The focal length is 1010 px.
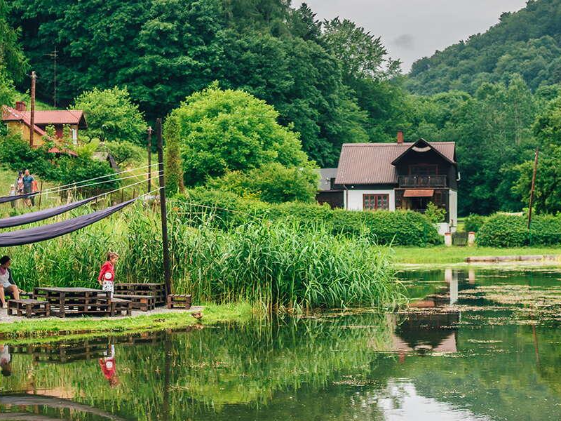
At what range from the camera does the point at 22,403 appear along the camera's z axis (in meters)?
10.1

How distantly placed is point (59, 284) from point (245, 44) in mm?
55787

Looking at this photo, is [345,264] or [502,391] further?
[345,264]

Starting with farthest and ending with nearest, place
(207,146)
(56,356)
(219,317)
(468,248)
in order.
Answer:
(207,146) → (468,248) → (219,317) → (56,356)

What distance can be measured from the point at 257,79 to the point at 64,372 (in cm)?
6244

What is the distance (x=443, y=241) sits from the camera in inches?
1969

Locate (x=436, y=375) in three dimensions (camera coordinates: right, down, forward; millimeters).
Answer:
(1879, 1980, 12071)

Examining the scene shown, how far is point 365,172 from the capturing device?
64903 millimetres

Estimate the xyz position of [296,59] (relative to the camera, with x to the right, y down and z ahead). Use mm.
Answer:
(1250, -11284, 75631)

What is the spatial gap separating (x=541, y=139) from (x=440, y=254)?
20784mm

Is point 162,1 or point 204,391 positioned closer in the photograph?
point 204,391

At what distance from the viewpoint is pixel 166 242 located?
18.7 meters

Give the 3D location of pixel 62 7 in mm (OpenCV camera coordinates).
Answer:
(-16365, -15281, 76534)

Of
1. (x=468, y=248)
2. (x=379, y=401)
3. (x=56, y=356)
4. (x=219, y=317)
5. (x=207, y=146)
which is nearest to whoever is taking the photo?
(x=379, y=401)

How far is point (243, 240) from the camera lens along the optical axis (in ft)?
65.1

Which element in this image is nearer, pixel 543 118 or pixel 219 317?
pixel 219 317

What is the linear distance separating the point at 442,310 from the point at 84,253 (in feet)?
23.5

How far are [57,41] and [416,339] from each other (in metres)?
64.8

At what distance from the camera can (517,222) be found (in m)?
47.1

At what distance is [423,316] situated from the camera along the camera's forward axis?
18.8 m

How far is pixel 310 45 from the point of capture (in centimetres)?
7791

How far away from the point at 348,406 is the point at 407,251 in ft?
111

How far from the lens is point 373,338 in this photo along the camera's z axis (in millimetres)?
15863
